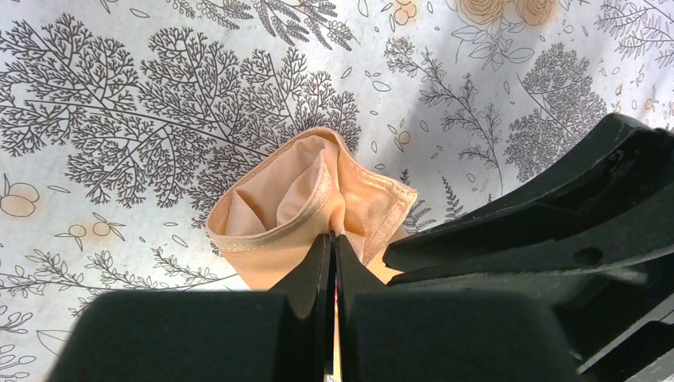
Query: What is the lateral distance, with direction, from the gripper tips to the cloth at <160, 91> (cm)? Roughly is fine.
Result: left by 7 cm
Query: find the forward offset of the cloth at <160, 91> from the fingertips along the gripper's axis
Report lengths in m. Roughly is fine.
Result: approximately 0.05 m
